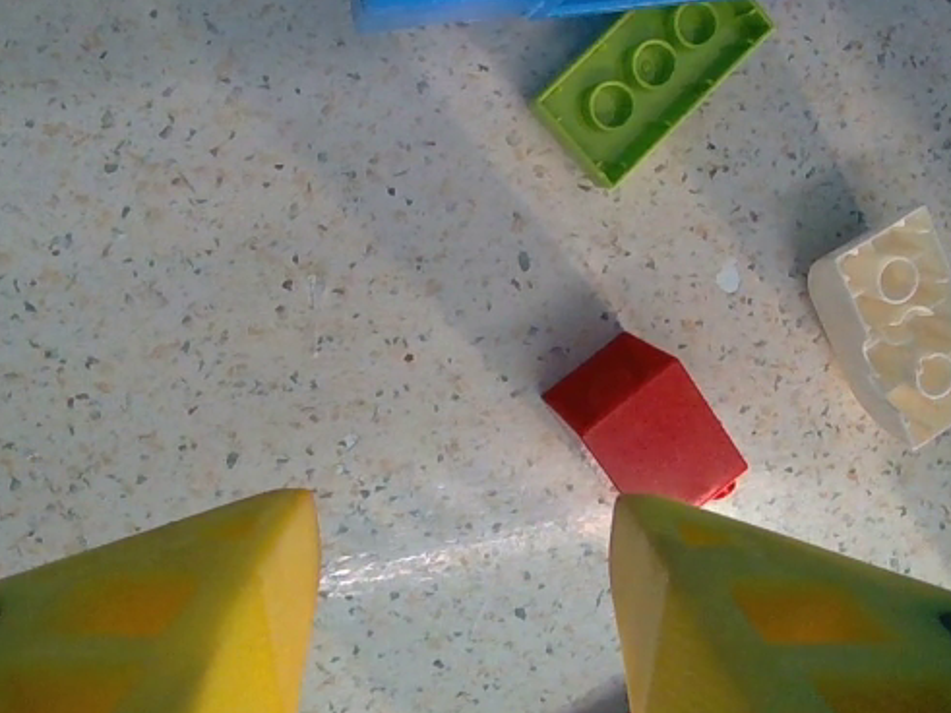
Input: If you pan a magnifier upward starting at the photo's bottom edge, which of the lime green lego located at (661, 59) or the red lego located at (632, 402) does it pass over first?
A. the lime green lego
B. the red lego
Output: B
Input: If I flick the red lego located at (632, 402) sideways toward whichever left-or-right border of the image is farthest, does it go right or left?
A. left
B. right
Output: A
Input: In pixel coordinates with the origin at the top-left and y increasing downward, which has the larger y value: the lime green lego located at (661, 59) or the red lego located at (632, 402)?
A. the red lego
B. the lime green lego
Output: A
